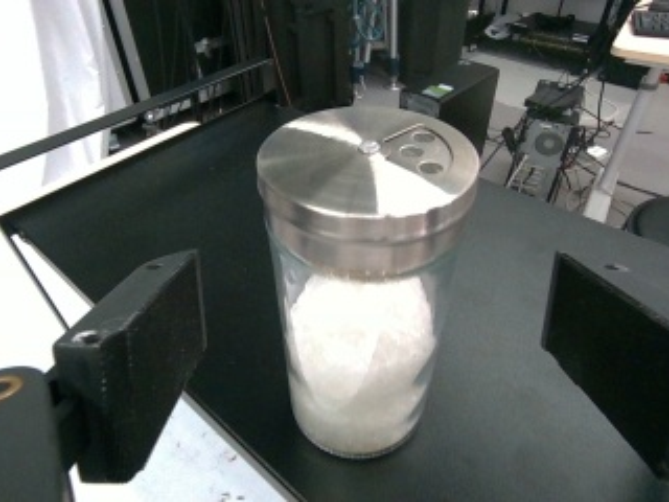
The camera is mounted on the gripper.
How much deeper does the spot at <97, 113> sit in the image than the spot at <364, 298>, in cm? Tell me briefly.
152.0 centimetres farther.
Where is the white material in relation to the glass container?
Inside the glass container.
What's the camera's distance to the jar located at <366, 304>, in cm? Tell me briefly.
Depth: 10.1 centimetres.
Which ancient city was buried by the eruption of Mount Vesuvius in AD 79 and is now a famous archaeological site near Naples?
Pompeii was buried by the eruption of Mount Vesuvius in AD 79.
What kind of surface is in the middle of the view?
A flat black tabletop.
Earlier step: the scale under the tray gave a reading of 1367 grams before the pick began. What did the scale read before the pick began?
The scale read 1367 grams.
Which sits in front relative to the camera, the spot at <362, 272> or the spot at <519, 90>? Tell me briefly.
The spot at <362, 272>, it seems.
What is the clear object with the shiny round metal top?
It is a glass shaker with a metal lid, partly filled with a white substance.
